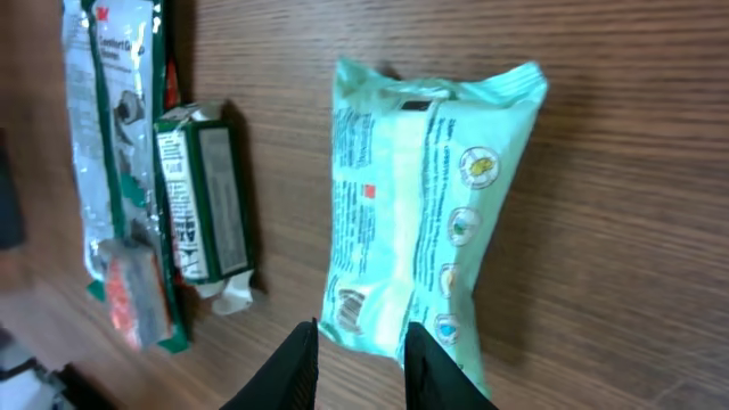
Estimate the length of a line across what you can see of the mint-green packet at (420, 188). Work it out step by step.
Real span ≈ 10.7 cm
Edges: (389, 357), (441, 80)
Span in the image = √((441 - 389)² + (357 - 80)²) = 282 px
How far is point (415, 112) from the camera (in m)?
0.12
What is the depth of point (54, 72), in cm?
32.7
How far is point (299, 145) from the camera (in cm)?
18.9
